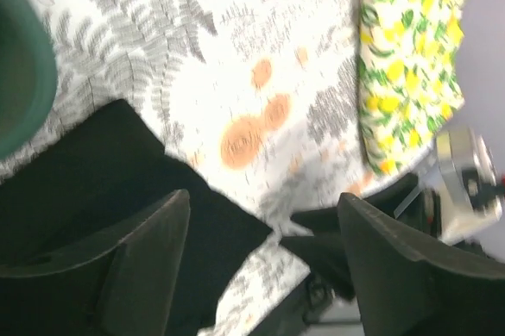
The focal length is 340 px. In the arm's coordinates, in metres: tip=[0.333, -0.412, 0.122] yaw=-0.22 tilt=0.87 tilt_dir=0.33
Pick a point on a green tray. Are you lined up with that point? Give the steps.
Green tray: pixel (26, 64)
Spot straight below the gripper: (164, 143)
Offset right in the image ≈ -0.069 m
Offset up in the image ≈ 0.066 m
Image right, in the arm's axes = (cos(yaw), sin(yaw)) = (cos(-0.22), sin(-0.22)) = (0.976, -0.218)
Image up, in the arm's axes = (-sin(yaw), cos(yaw)) = (0.218, 0.976)
Move = offset right * image right + offset up * image up = -0.069 * (0.976, -0.218) + 0.066 * (0.218, 0.976) = (-0.053, 0.079) m
Goal = tip + move = (0.333, -0.412) + (-0.053, 0.079) = (0.280, -0.333) m
Length of the move = sqrt((-0.053)^2 + 0.079^2) = 0.095 m
Lined up (within 0.02 m)? 0.095 >= 0.02, so no
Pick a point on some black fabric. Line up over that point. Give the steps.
Black fabric: pixel (109, 168)
Spot straight below the gripper: (164, 143)
Offset right in the image ≈ -0.033 m
Offset up in the image ≈ -0.006 m
Image right, in the arm's axes = (cos(yaw), sin(yaw)) = (cos(-0.22), sin(-0.22)) = (0.976, -0.218)
Image up, in the arm's axes = (-sin(yaw), cos(yaw)) = (0.218, 0.976)
Move = offset right * image right + offset up * image up = -0.033 * (0.976, -0.218) + (-0.006) * (0.218, 0.976) = (-0.034, 0.001) m
Goal = tip + move = (0.333, -0.412) + (-0.034, 0.001) = (0.299, -0.411) m
Length of the move = sqrt((-0.034)^2 + 0.001^2) = 0.034 m
Lined up before the move (within 0.02 m)? 0.034 >= 0.02, so no
